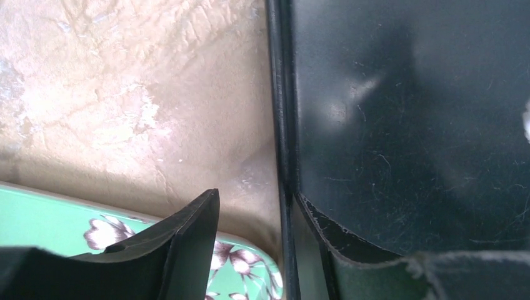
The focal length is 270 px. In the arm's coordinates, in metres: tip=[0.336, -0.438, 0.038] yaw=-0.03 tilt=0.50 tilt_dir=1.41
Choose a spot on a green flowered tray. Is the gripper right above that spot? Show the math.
Green flowered tray: pixel (45, 219)
Spot straight below the gripper: (253, 180)
Offset right in the picture ≈ -0.128 m
Offset up in the picture ≈ -0.022 m
Picture right, in the arm's axes = (cos(yaw), sin(yaw)) = (cos(-0.03), sin(-0.03)) = (1.000, -0.030)
Picture up, in the arm's axes = (-sin(yaw), cos(yaw)) = (0.030, 1.000)
Move = offset right × picture right + offset up × picture up = -0.128 × (1.000, -0.030) + (-0.022) × (0.030, 1.000) = (-0.129, -0.018) m
New position = tip + move = (0.336, -0.438) + (-0.129, -0.018) = (0.207, -0.456) m
Length of the move = √((-0.129)² + (-0.018)²) = 0.130 m
Lined up (within 0.02 m)? 0.130 ≥ 0.02, so no
